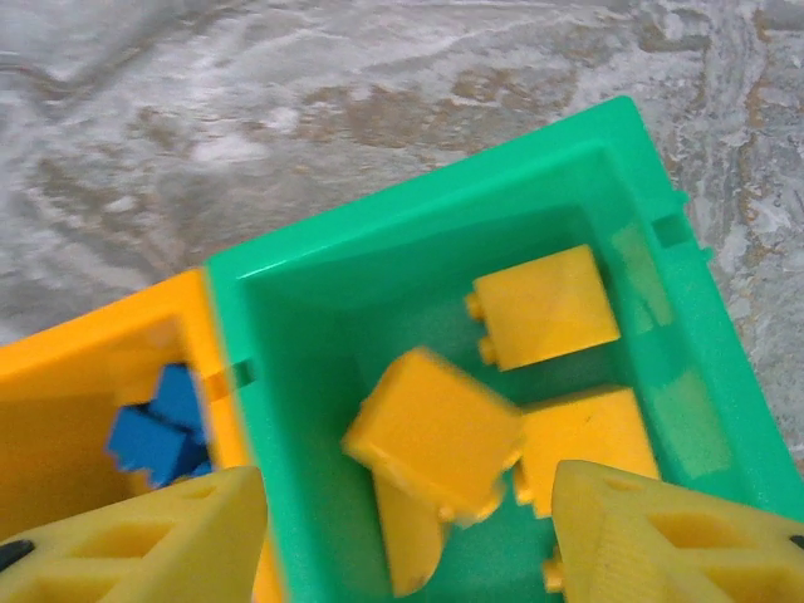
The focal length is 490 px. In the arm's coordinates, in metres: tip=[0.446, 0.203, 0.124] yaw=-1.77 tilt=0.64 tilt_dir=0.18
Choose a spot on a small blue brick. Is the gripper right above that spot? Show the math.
Small blue brick: pixel (143, 442)
Spot straight below the gripper: (452, 450)
Gap right in the image ≈ -0.125 m
Gap up in the image ≈ -0.004 m
Image right, in the arm's axes = (cos(yaw), sin(yaw)) = (cos(-1.77), sin(-1.77)) = (-0.198, -0.980)
Image up, in the arm's axes = (-sin(yaw), cos(yaw)) = (0.980, -0.198)
Move = gap right · image right + gap up · image up = -0.125 · (-0.198, -0.980) + (-0.004) · (0.980, -0.198) = (0.021, 0.123) m
Goal = tip + move = (0.446, 0.203) + (0.021, 0.123) = (0.467, 0.326) m
Length of the move = √(0.021² + 0.123²) = 0.125 m
Lined up (within 0.02 m)? 0.125 ≥ 0.02, so no
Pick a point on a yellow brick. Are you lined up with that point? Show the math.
Yellow brick: pixel (545, 308)
Spot straight below the gripper: (452, 450)
Gap right in the image ≈ 0.027 m
Gap up in the image ≈ 0.041 m
Image right, in the arm's axes = (cos(yaw), sin(yaw)) = (cos(-1.77), sin(-1.77)) = (-0.198, -0.980)
Image up, in the arm's axes = (-sin(yaw), cos(yaw)) = (0.980, -0.198)
Move = gap right · image right + gap up · image up = 0.027 · (-0.198, -0.980) + 0.041 · (0.980, -0.198) = (0.035, -0.035) m
Goal = tip + move = (0.446, 0.203) + (0.035, -0.035) = (0.481, 0.168) m
Length of the move = √(0.035² + (-0.035)²) = 0.049 m
Lined up (within 0.02 m)? 0.049 ≥ 0.02, so no
